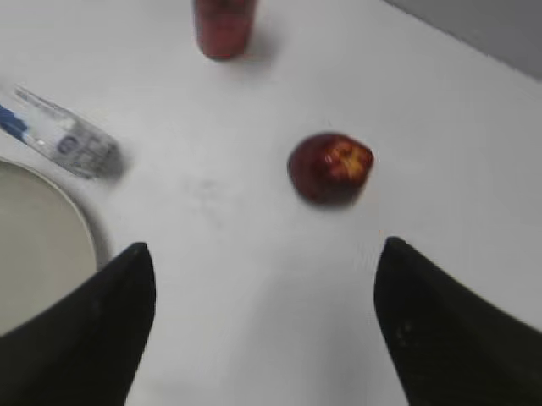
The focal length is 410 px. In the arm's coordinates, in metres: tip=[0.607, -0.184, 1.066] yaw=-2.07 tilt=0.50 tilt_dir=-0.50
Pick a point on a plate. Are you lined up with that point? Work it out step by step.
Plate: at (25, 245)
Spot straight below the gripper: (262, 236)
Gap right in the picture ≈ -0.212 m
Gap up in the picture ≈ -0.006 m
Picture right, in the arm's axes = (cos(yaw), sin(yaw)) = (cos(-2.07), sin(-2.07)) = (-0.479, -0.878)
Picture up, in the arm's axes = (-sin(yaw), cos(yaw)) = (0.878, -0.479)
Move = gap right × picture right + gap up × picture up = -0.212 × (-0.479, -0.878) + (-0.006) × (0.878, -0.479) = (0.096, 0.189) m
Goal = tip + move = (0.607, -0.184) + (0.096, 0.189) = (0.703, 0.005) m
Distance to move = √(0.096² + 0.189²) = 0.212 m
Lined up (within 0.02 m)? 0.212 ≥ 0.02, so no
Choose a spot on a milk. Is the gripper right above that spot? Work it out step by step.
Milk: at (63, 139)
Spot straight below the gripper: (262, 236)
Gap right in the picture ≈ -0.145 m
Gap up in the picture ≈ 0.075 m
Picture right, in the arm's axes = (cos(yaw), sin(yaw)) = (cos(-2.07), sin(-2.07)) = (-0.479, -0.878)
Picture up, in the arm's axes = (-sin(yaw), cos(yaw)) = (0.878, -0.479)
Move = gap right × picture right + gap up × picture up = -0.145 × (-0.479, -0.878) + 0.075 × (0.878, -0.479) = (0.135, 0.091) m
Goal = tip + move = (0.607, -0.184) + (0.135, 0.091) = (0.742, -0.093) m
Distance to move = √(0.135² + 0.091²) = 0.163 m
Lined up (within 0.02 m)? 0.163 ≥ 0.02, so no
